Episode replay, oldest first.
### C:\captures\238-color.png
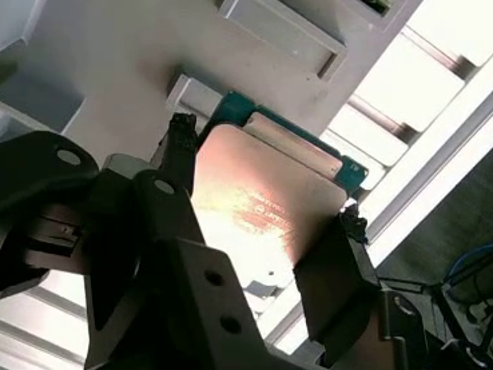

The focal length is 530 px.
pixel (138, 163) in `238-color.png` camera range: 12.3 cm
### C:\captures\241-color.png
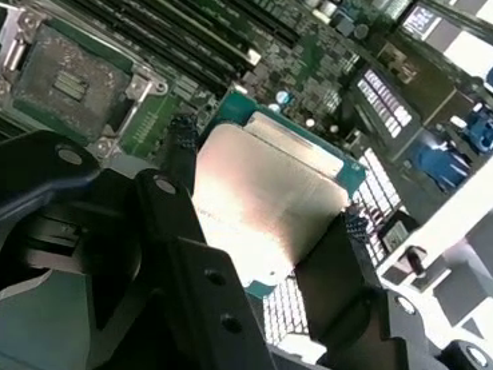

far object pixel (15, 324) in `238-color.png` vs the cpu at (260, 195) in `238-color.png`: pixel (15, 324) in `238-color.png`
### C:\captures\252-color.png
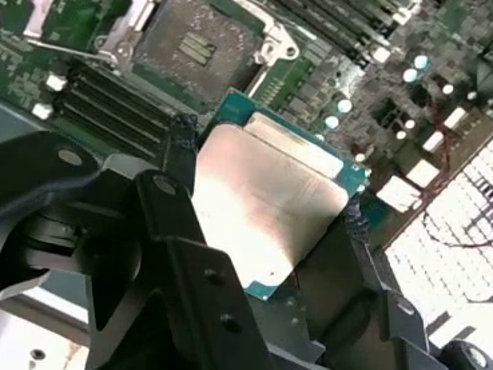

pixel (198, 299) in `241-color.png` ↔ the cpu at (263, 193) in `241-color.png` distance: 6.8 cm
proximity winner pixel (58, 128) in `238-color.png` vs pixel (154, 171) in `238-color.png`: pixel (154, 171) in `238-color.png`
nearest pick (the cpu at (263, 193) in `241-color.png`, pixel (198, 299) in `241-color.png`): pixel (198, 299) in `241-color.png`
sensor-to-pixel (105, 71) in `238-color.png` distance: 25.1 cm
